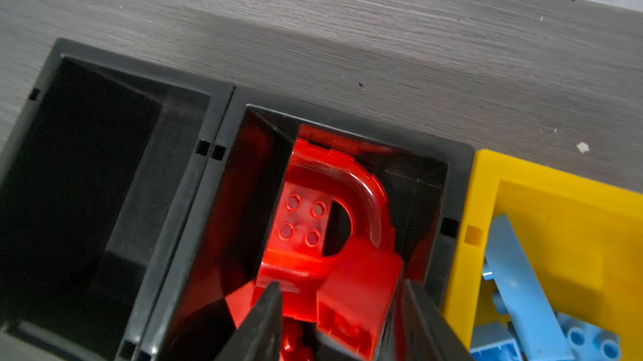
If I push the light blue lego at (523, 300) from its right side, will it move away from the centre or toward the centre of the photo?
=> Toward the centre
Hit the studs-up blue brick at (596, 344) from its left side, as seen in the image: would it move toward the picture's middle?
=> No
